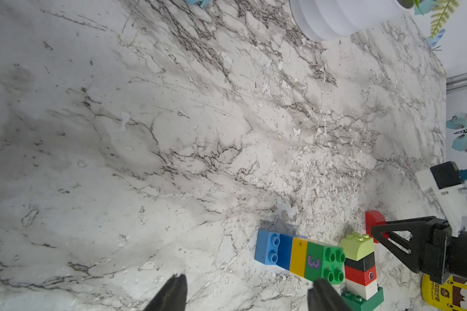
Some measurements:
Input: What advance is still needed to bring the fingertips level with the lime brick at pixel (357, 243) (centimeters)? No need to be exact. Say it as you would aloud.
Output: seventeen centimetres
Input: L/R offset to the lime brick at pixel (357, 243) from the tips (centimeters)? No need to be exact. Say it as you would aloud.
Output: right: sixteen centimetres
